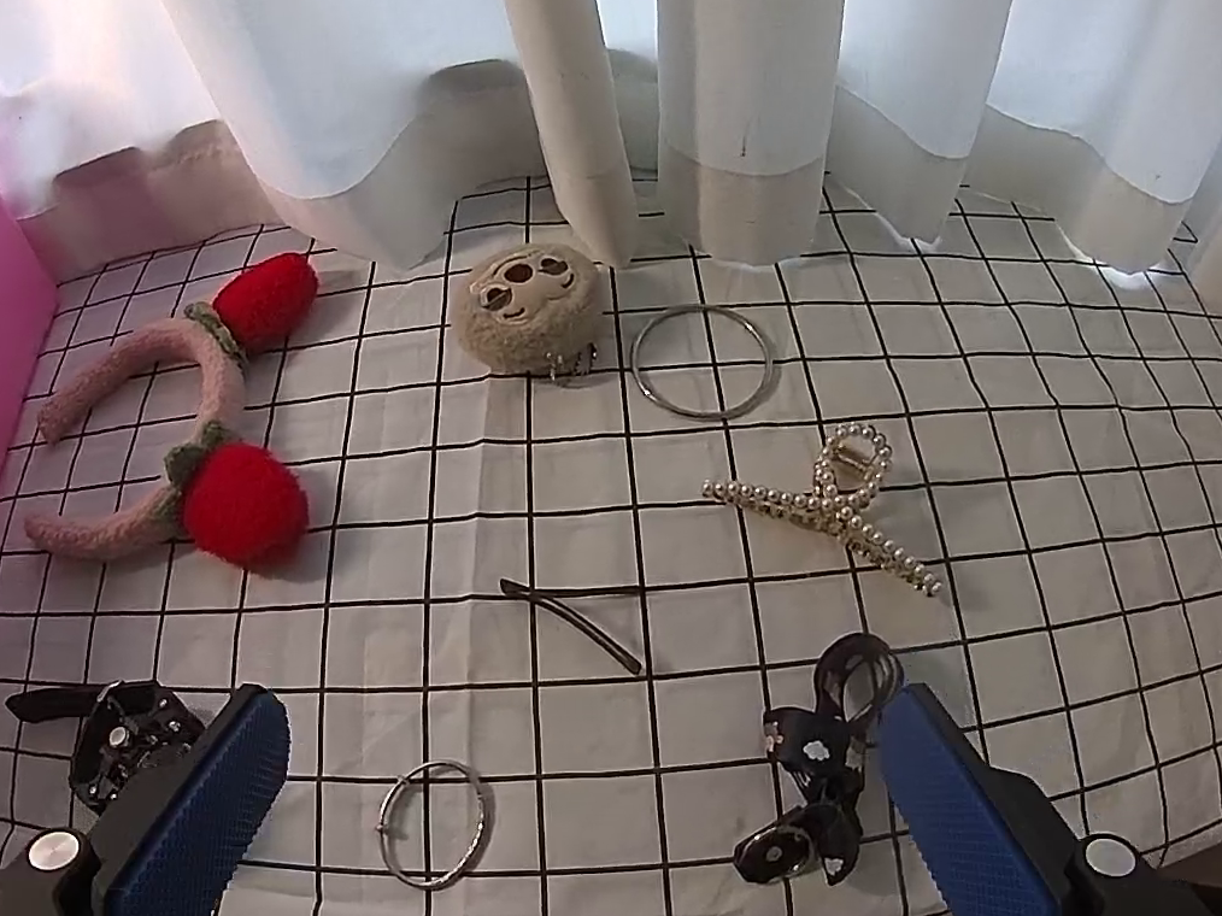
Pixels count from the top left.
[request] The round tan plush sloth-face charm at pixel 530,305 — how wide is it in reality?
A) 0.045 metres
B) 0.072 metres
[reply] B
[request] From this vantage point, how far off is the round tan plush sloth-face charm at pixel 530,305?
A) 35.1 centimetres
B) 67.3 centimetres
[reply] A
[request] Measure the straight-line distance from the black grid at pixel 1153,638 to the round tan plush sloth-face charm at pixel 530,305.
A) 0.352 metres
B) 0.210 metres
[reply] A
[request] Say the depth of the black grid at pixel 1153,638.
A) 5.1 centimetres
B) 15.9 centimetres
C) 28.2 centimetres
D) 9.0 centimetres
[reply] C
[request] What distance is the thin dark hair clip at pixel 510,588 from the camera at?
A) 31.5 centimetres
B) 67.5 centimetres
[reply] A
